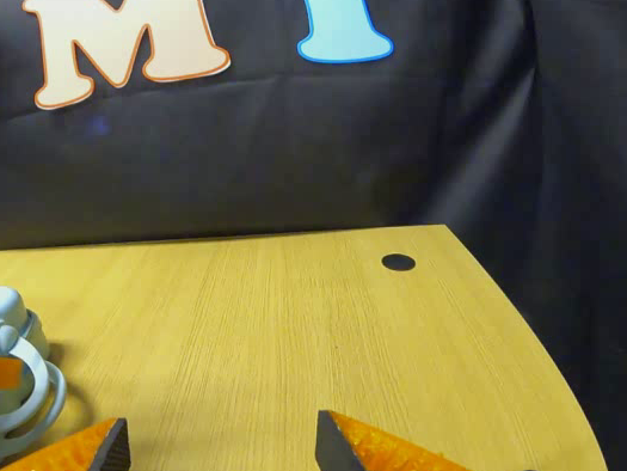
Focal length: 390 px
Input: Please give distance of the table near <265, 358> from the spot at <210, 360>.
Output: about 6.7 cm
Input: Please give distance of the spot at <465, 407> from the spot at <241, 46>.
Output: about 68.9 cm
Input: Please give distance of the spot at <323, 135> from the spot at <333, 23>.
Output: about 24.7 cm
Input: Please give distance of the spot at <468, 392> from the spot at <100, 330>.
Output: about 49.5 cm
